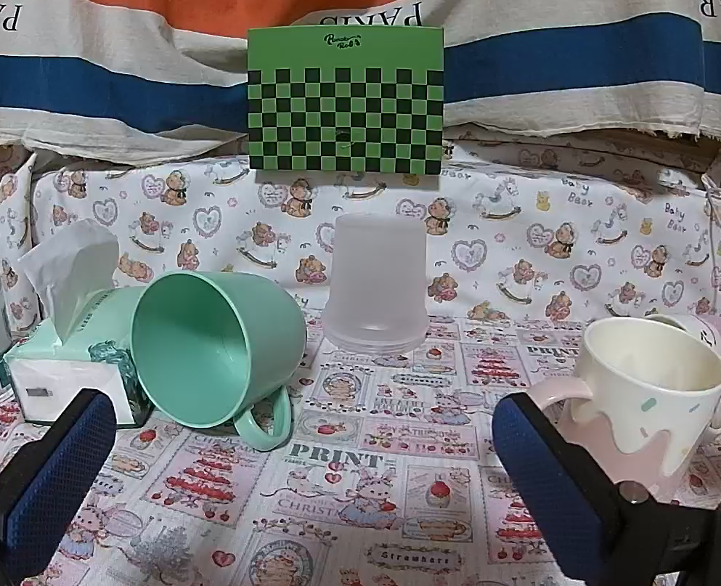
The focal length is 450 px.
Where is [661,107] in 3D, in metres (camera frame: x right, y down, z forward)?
(0.280, -0.158, 0.312)

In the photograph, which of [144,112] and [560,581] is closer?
[560,581]

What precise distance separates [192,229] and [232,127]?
0.123m

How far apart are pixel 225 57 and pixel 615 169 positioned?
48.5 cm

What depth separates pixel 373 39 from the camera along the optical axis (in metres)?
0.337

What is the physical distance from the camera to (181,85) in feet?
1.330

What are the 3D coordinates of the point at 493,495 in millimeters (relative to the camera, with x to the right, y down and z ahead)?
(76, 111, 221)

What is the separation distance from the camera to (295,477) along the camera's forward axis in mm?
230

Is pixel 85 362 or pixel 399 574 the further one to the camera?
pixel 85 362

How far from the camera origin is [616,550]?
57 mm

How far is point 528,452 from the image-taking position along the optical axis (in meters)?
0.094

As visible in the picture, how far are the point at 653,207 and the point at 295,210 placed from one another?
1.242 feet

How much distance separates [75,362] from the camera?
231 mm

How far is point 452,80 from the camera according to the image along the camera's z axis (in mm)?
451

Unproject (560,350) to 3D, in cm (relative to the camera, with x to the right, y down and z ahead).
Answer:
(18.9, 5.5, 39.0)

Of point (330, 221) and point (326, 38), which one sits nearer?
point (326, 38)

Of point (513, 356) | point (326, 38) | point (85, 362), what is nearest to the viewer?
point (85, 362)

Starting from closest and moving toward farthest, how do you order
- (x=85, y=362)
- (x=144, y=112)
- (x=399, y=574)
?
(x=399, y=574) < (x=85, y=362) < (x=144, y=112)

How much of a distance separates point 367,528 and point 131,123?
1.448 ft

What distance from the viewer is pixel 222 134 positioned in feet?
1.490

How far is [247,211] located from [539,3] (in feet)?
1.206

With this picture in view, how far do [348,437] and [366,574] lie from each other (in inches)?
4.05

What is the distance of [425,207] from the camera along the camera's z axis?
1.355 feet
